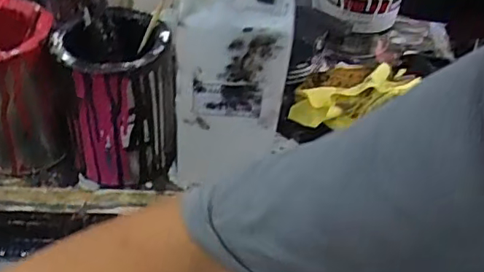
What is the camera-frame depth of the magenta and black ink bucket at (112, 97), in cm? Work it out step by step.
Edge pixels: (112, 7), (112, 188)
Actual size across the line of sight ≈ 18.1 cm
Size in the image = 188 - 7 = 181 px
Focal length ≈ 540 px
Distance = focal length * actual size / size in the image = 540 * 18.1 / 181 = 54.0 cm
